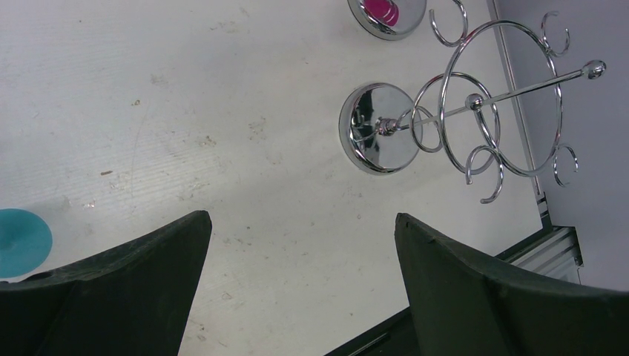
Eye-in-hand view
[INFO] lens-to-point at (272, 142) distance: 456mm
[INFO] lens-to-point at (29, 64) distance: 355mm
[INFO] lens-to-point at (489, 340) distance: 69mm
